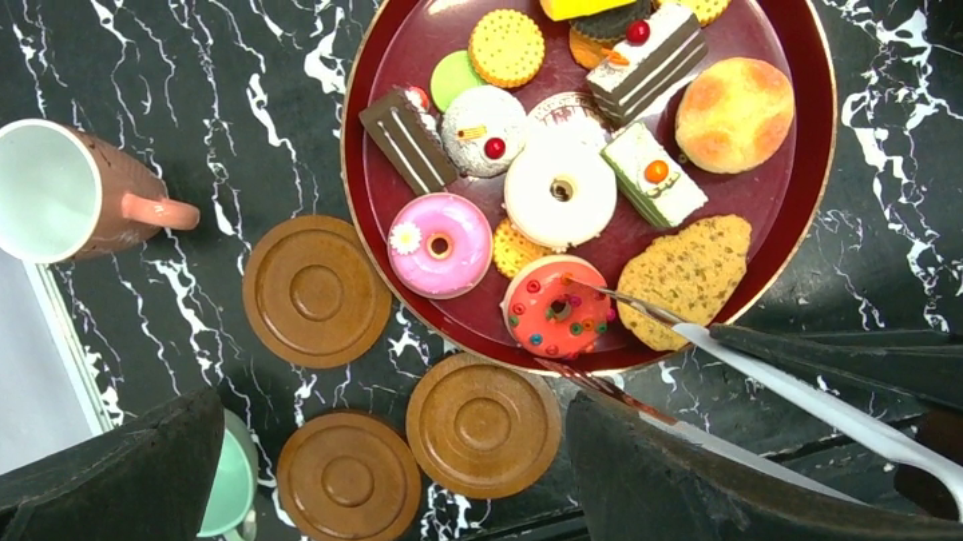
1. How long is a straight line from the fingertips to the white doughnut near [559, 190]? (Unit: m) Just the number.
0.266
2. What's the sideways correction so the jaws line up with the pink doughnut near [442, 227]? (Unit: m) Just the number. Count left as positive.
-0.028
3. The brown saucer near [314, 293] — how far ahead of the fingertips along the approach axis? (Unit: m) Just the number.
0.202
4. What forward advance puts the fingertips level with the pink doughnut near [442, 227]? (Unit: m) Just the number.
0.204
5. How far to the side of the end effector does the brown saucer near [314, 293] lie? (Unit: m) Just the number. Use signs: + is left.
0.060
